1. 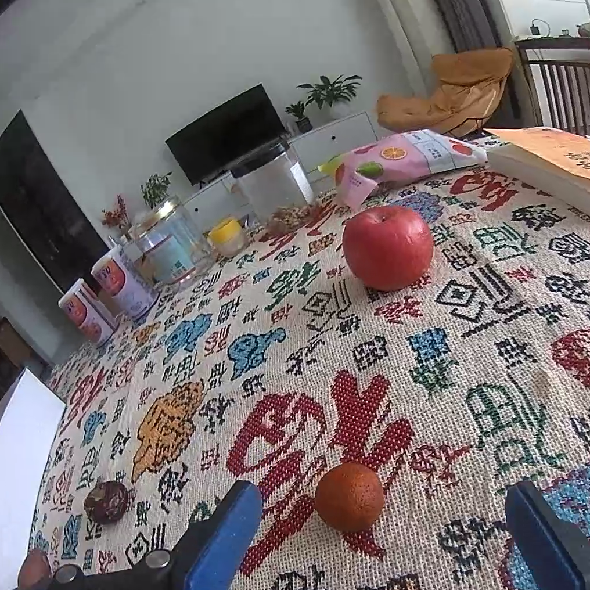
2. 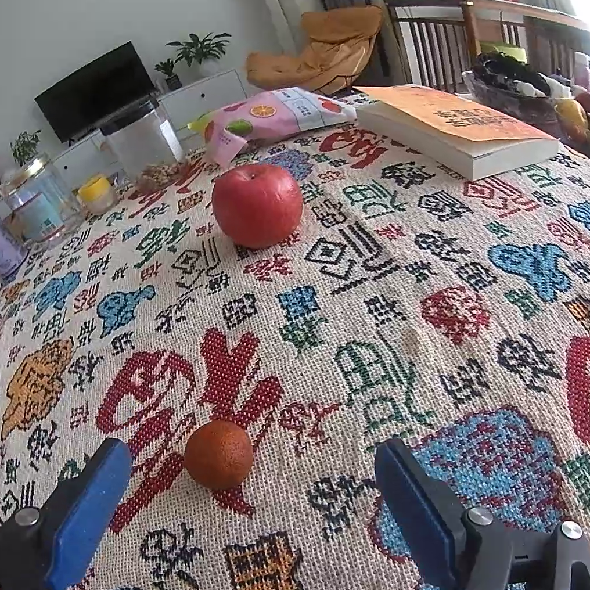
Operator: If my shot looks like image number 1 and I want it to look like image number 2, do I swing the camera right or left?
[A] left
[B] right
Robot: [B] right
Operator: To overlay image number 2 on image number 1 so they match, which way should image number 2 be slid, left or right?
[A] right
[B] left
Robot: [A] right
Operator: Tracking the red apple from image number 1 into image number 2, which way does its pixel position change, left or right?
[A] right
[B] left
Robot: [B] left
